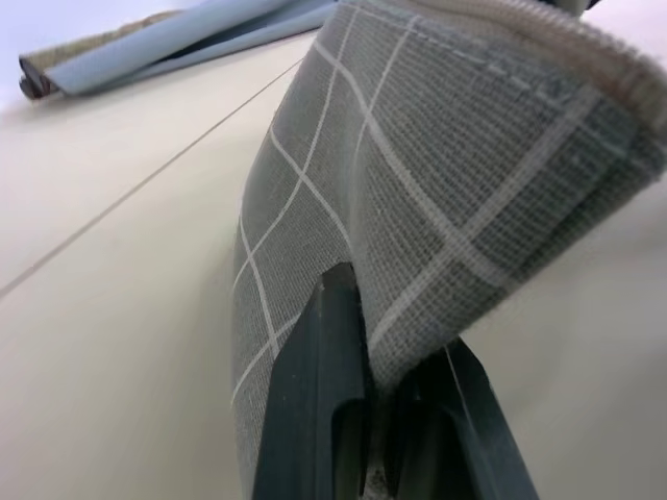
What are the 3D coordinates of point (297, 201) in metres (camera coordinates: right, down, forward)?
(-0.010, -0.014, 0.120)

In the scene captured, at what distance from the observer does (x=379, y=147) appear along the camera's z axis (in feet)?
0.24

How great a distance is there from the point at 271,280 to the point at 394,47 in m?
0.07

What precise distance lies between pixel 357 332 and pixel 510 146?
0.03 m

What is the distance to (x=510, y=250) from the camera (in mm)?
54

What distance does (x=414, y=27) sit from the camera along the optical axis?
75mm

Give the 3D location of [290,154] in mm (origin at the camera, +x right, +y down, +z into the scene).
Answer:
(-14, -31, 131)

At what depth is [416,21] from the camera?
75 mm

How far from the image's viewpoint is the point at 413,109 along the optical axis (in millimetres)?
68

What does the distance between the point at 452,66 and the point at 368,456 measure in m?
0.06

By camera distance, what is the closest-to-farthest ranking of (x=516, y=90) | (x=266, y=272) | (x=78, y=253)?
(x=516, y=90) < (x=266, y=272) < (x=78, y=253)

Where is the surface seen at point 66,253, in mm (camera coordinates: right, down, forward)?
(-166, 2, 254)

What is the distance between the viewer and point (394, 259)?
0.209 ft

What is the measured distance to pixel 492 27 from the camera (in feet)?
0.20

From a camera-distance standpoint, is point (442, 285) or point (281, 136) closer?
point (442, 285)

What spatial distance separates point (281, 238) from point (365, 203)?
0.174ft

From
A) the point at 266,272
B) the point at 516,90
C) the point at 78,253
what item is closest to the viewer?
the point at 516,90

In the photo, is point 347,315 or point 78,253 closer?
point 347,315

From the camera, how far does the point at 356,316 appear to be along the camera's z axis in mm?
65

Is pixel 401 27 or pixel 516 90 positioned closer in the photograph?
pixel 516 90

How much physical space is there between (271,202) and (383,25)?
0.210 ft

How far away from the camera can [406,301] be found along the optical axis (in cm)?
6.0
